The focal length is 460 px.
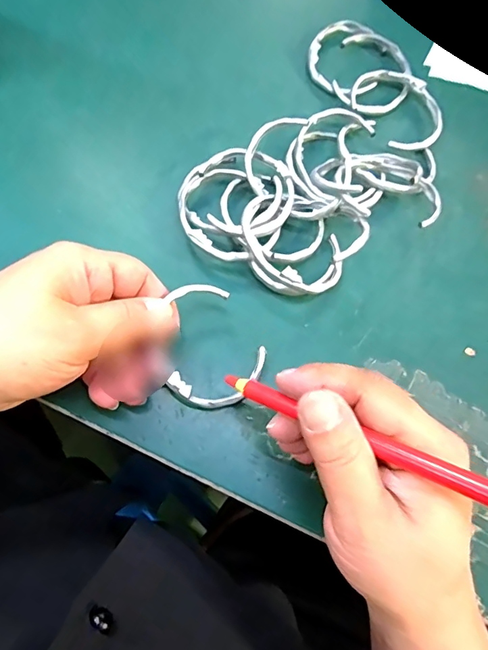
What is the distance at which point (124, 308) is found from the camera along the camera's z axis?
0.216m

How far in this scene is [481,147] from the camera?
1.036 feet

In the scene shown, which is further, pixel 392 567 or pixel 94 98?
pixel 94 98

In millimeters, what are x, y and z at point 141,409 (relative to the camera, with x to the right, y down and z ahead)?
(-56, 47, 251)

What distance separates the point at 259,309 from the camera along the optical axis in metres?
0.272

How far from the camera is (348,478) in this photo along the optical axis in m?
0.170

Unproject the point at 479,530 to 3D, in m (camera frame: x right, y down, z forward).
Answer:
(0.121, 0.106, 0.236)

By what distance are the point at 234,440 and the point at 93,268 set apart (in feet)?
0.375

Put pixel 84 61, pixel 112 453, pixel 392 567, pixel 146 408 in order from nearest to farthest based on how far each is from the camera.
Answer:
pixel 392 567 < pixel 146 408 < pixel 84 61 < pixel 112 453

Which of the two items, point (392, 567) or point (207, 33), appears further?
point (207, 33)

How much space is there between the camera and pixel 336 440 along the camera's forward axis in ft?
0.555

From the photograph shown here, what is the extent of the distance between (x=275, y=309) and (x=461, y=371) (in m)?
0.113

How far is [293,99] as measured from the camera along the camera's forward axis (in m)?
0.322

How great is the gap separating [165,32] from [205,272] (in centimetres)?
20.2

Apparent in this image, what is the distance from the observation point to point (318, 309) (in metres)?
0.272

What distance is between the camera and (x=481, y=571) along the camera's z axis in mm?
231

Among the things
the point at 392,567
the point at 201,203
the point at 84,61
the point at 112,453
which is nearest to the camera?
the point at 392,567

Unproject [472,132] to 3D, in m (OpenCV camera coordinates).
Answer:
(0.160, -0.134, 0.319)

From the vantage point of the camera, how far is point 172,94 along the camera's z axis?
322 mm

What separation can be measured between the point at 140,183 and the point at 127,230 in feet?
0.110

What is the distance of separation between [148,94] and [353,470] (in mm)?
285

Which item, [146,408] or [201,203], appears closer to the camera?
[146,408]

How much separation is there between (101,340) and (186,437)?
0.077m
